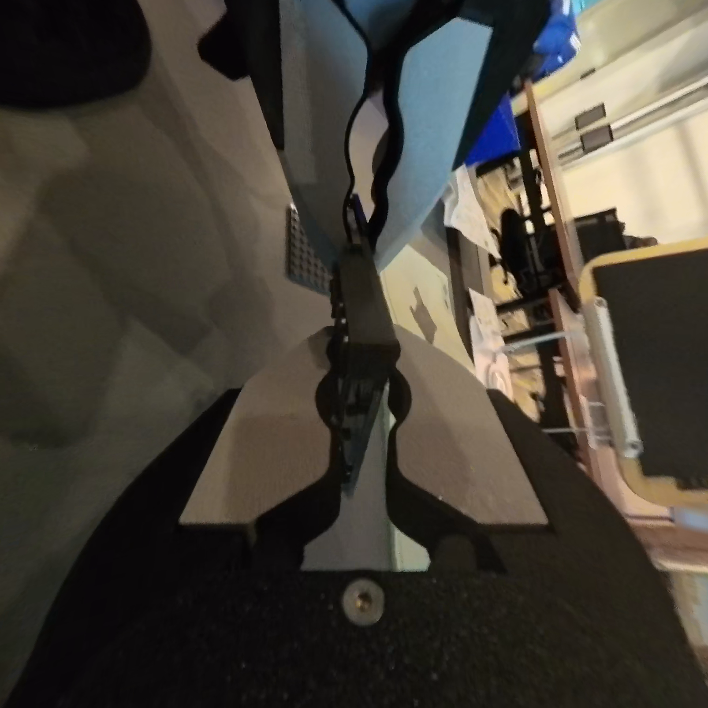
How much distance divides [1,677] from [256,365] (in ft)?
0.53

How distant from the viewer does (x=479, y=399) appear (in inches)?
3.56

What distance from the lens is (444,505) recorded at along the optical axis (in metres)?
0.07

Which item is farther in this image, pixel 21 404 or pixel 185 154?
pixel 185 154

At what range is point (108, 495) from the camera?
6.38 inches

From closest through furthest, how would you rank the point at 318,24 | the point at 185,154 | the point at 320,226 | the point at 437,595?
the point at 437,595 → the point at 318,24 → the point at 320,226 → the point at 185,154

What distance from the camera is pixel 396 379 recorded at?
10.0 cm

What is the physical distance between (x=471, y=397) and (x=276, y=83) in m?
0.11

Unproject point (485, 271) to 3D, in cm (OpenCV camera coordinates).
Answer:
(25.7, -16.0, 67.9)

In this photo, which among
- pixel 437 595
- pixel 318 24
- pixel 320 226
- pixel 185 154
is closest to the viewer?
pixel 437 595

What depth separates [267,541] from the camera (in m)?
0.06

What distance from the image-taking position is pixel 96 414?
6.49 inches

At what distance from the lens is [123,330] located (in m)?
0.18

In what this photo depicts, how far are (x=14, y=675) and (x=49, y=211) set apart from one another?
0.18m

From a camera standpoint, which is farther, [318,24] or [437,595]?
[318,24]

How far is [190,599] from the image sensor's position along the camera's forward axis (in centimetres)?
5.0

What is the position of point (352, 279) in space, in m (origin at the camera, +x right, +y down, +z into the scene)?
(0.000, -0.024, 0.114)

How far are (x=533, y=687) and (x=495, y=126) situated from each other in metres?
0.74

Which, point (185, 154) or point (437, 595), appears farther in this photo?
point (185, 154)

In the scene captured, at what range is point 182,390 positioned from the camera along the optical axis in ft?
0.64

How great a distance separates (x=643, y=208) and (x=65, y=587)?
554.1cm

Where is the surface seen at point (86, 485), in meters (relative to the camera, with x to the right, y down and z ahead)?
(-0.115, 0.056, 0.157)

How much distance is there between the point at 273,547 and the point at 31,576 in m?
0.14
